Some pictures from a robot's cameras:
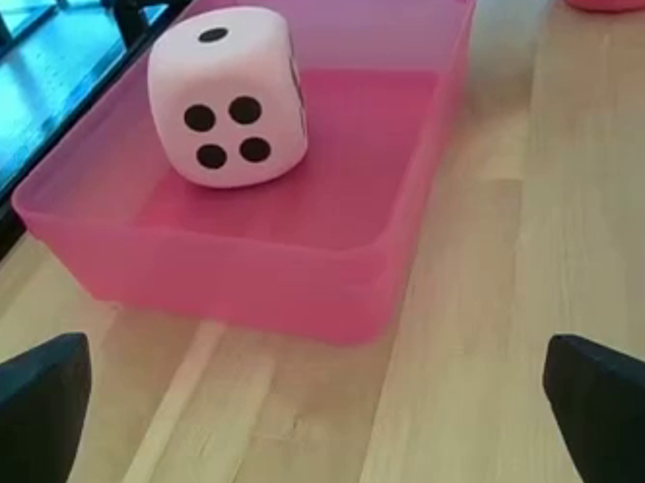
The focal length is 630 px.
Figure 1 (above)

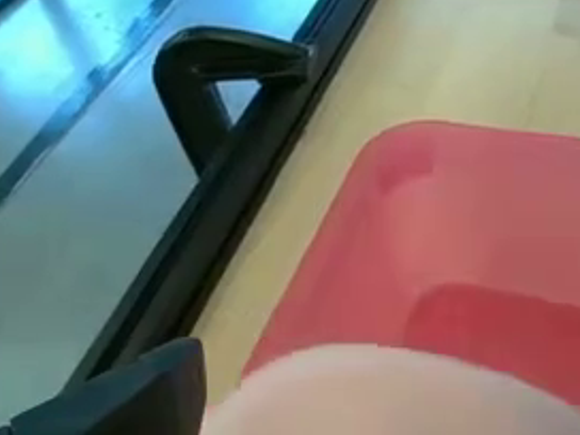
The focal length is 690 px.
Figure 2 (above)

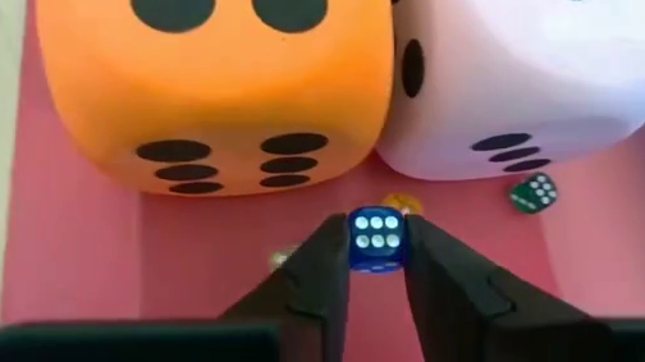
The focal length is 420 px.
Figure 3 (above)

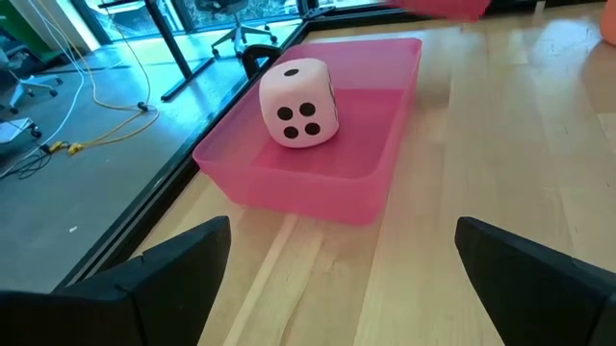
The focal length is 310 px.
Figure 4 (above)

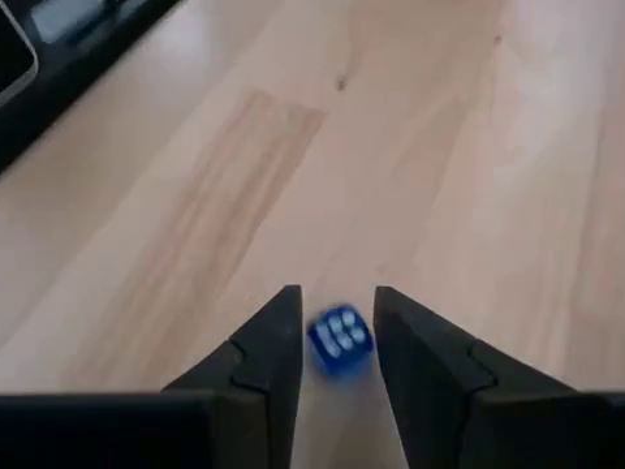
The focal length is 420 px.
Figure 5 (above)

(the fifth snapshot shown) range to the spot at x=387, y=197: 14.2 cm
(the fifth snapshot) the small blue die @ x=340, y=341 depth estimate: 10.3 cm
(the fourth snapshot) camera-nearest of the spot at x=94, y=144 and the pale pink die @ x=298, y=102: the pale pink die @ x=298, y=102
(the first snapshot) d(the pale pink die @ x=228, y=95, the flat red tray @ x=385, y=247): 13.6 cm
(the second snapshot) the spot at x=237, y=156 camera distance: 28.8 cm
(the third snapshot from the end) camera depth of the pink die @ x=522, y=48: 10.6 cm
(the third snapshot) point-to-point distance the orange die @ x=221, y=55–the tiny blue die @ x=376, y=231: 5.3 cm
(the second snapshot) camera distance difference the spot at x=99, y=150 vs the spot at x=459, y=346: 141.7 cm
